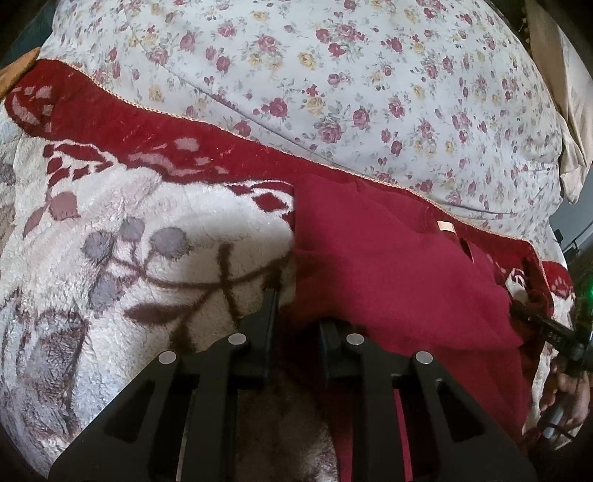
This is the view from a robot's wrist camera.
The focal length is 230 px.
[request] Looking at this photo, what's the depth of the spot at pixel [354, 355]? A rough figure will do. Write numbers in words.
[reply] Seven centimetres.
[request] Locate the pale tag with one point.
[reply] [446, 227]
